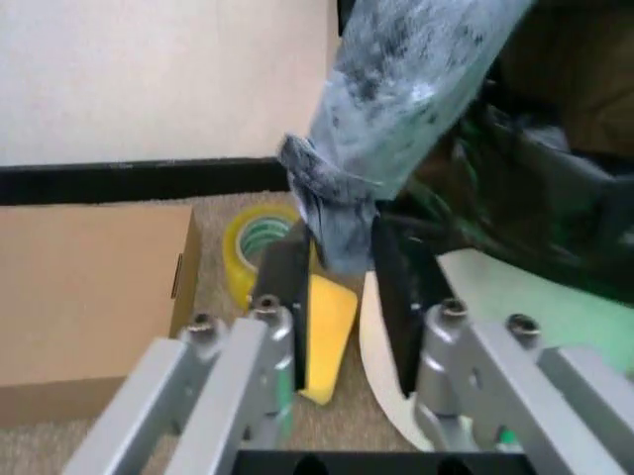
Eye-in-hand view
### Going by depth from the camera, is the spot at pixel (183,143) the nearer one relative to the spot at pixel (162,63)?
No

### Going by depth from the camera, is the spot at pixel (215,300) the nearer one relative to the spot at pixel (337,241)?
No

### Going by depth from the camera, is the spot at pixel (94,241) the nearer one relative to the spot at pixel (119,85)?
Yes

